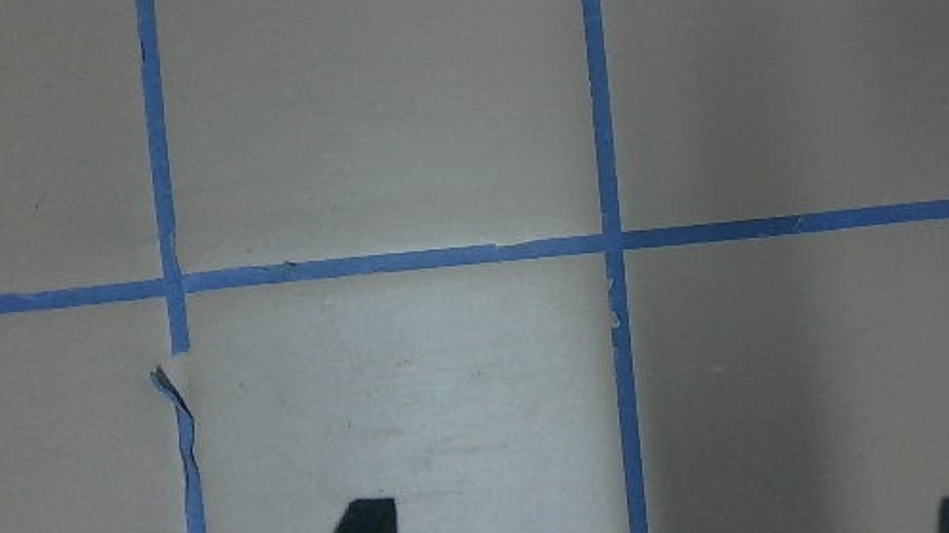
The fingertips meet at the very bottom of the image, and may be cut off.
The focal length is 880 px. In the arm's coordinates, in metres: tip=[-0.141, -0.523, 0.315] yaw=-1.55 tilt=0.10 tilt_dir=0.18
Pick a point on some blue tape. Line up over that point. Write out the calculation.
Blue tape: pixel (187, 427)
Where the gripper would land: (625, 304)
Offset right in the picture ≈ -0.240 m
Offset up in the picture ≈ -0.065 m
Picture right, in the arm's axes = (cos(yaw), sin(yaw)) = (cos(-1.55), sin(-1.55)) = (0.021, -1.000)
Picture up, in the arm's axes = (-sin(yaw), cos(yaw)) = (1.000, 0.021)
Move = offset right × picture right + offset up × picture up = -0.240 × (0.021, -1.000) + (-0.065) × (1.000, 0.021) = (-0.070, 0.239) m
New position = tip + move = (-0.141, -0.523) + (-0.070, 0.239) = (-0.211, -0.284) m
Length of the move = √((-0.070)² + 0.239²) = 0.249 m
Lined up before the move (within 0.02 m)? 0.249 ≥ 0.02, so no
